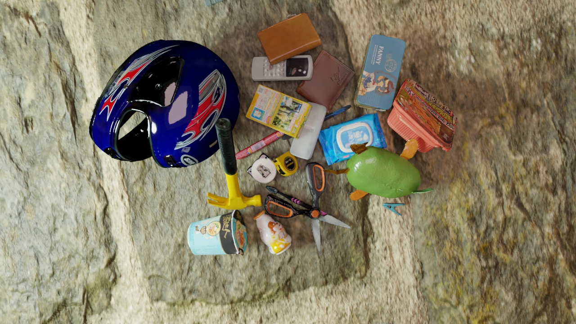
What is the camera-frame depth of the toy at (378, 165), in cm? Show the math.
Opposite edges: (324, 170), (431, 190)
Physical size parallel to the image plane: about 25.2 cm
Size in pixels = sqrt((431 - 324)^2 + (190 - 170)^2) = 109 px
Focal length: about 410 px
Distance from the camera = focal length * physical size / size in pixels = 410 * 25.2 / 109 = 94.8 cm
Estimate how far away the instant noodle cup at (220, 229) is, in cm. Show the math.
Opposite edges: (187, 232), (246, 232)
Physical size parallel to the image plane: about 14.3 cm
Size in pixels = 246 - 187 = 59 px
Distance from the camera = focal length * physical size / size in pixels = 410 * 14.3 / 59 = 99.4 cm
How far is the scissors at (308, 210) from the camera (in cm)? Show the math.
Opposite edges: (311, 162), (347, 228)
Physical size parallel to the image plane: about 18.6 cm
Size in pixels = sqrt((347 - 311)^2 + (228 - 162)^2) = 75 px
Distance from the camera = focal length * physical size / size in pixels = 410 * 18.6 / 75 = 101.7 cm
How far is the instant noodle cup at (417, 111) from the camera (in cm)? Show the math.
Opposite edges: (394, 99), (452, 144)
Physical size parallel to the image plane: about 17.0 cm
Size in pixels = sqrt((452 - 394)^2 + (144 - 99)^2) = 73 px
Distance from the camera = focal length * physical size / size in pixels = 410 * 17.0 / 73 = 95.5 cm
